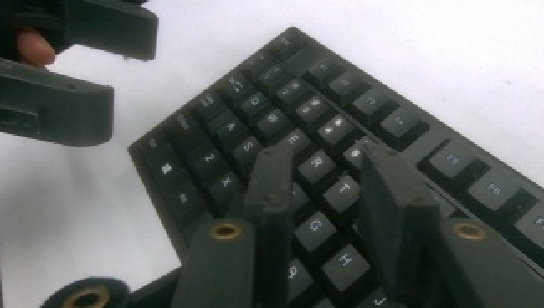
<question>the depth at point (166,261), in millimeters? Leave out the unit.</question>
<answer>184</answer>
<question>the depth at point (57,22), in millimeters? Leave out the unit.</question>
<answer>174</answer>
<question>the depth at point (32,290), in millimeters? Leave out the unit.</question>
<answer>201</answer>
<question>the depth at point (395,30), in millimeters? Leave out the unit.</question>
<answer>227</answer>
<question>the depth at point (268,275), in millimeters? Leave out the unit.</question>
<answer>75</answer>
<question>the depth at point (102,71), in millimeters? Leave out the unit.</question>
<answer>308</answer>
